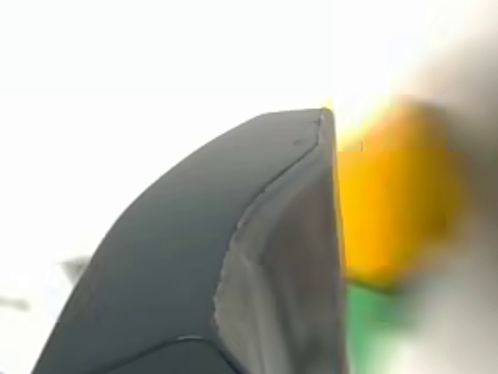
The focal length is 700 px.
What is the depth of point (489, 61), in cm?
23.5
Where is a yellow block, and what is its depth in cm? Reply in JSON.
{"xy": [397, 171], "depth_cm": 25.3}
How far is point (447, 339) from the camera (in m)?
0.283
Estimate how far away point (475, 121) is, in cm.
24.4
